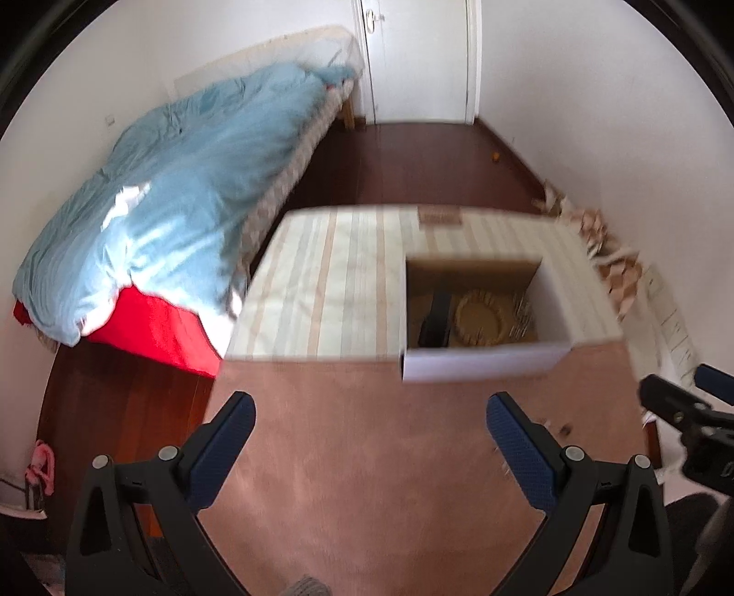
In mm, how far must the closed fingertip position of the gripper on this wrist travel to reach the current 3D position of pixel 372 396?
172

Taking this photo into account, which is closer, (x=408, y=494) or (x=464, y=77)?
(x=408, y=494)

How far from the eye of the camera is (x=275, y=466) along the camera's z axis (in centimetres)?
25.3

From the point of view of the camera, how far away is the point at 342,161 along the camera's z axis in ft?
5.201

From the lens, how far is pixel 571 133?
80.5cm

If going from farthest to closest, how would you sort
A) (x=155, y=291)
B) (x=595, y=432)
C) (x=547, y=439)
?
(x=155, y=291)
(x=595, y=432)
(x=547, y=439)

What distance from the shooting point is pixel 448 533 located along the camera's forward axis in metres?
0.199

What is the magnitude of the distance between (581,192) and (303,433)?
4.267 feet

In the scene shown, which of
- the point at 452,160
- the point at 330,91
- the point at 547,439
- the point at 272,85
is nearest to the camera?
the point at 547,439

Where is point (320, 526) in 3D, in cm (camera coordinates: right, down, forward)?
(-4.7, 21.1, 21.5)

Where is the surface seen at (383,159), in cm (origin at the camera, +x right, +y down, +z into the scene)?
(8.6, -92.6, 154.4)

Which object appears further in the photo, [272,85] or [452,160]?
[452,160]

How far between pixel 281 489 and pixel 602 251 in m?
0.994

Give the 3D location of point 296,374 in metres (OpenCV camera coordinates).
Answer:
(-0.085, 0.073, 0.315)

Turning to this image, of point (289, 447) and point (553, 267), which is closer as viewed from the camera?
point (289, 447)

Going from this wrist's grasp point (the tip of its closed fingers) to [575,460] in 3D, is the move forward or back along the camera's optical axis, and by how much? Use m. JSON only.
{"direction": "back", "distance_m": 0.074}

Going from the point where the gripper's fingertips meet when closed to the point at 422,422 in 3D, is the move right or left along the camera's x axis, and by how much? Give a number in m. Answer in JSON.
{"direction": "right", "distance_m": 0.055}

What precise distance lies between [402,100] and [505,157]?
100.6 cm

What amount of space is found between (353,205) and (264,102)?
65.1 centimetres

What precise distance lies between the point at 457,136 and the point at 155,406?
2.400m

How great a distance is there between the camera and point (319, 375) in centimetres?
31.2

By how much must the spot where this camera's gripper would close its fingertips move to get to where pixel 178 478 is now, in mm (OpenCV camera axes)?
(-52, 11, -77)

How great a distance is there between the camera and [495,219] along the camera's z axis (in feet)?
1.463

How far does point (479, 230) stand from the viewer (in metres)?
0.430

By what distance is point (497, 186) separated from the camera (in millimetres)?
1302

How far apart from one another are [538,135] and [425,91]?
117.1 cm

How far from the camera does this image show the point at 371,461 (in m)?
0.252
